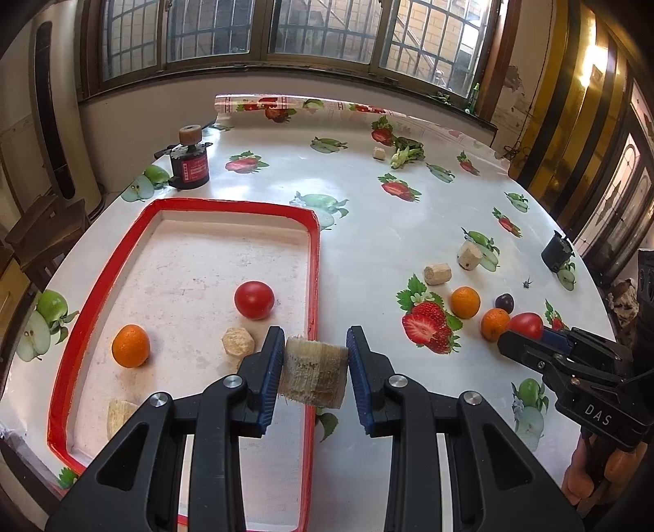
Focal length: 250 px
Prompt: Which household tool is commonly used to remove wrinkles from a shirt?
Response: An iron

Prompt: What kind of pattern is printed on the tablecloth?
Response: Fruits and leaves

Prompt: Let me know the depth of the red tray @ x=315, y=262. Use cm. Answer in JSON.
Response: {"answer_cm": 22.6}

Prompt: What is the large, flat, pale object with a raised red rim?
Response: It is a tray.

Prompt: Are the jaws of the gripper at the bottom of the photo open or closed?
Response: Open, with a gap between them

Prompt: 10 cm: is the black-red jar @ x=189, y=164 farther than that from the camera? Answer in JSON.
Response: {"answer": true}

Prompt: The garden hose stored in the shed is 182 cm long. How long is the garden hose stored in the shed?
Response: The garden hose is 182 cm long.

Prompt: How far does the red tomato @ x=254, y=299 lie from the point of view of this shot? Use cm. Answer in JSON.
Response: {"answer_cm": 19.3}

